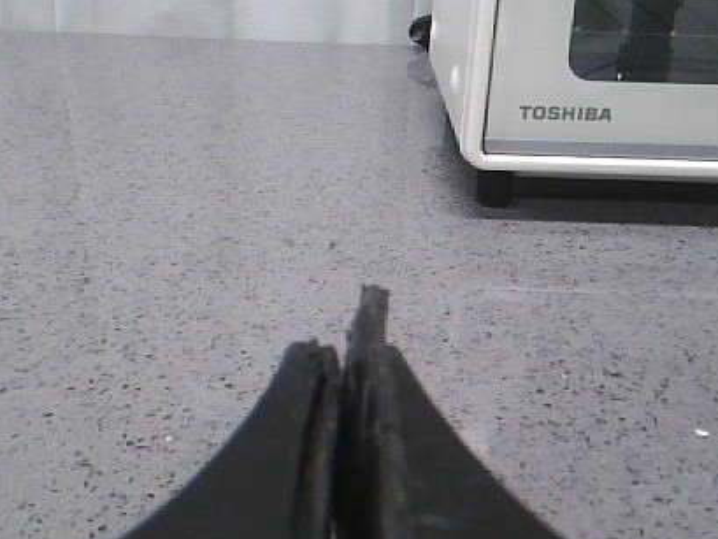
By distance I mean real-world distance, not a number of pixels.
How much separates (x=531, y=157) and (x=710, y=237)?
0.091 metres

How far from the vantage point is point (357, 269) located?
356 millimetres

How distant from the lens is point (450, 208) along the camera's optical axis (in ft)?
1.372

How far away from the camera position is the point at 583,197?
42.9cm

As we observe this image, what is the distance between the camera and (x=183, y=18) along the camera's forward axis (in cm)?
73.9

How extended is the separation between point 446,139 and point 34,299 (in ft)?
0.896

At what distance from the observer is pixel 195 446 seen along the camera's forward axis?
0.826 ft

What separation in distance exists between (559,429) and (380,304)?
139 mm

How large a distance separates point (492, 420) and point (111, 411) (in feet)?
0.381

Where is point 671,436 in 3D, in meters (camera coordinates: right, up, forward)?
(0.094, -0.050, 0.264)

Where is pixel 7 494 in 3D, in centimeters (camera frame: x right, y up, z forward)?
(-9.3, -5.9, 23.3)

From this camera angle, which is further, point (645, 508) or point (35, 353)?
point (35, 353)

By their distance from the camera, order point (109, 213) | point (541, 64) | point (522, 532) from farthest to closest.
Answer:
point (109, 213) > point (541, 64) > point (522, 532)

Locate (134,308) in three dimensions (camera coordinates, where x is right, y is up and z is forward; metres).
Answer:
(-0.083, -0.014, 0.321)

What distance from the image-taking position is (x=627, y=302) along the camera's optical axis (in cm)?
33.7

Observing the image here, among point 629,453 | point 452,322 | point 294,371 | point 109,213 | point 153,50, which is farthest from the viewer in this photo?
point 153,50

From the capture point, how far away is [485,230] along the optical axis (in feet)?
1.292

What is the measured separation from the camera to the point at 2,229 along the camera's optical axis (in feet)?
1.248

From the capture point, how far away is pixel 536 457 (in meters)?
0.253

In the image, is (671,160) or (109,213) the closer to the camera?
(671,160)

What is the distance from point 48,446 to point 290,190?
0.210m

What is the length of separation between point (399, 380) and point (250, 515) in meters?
0.035
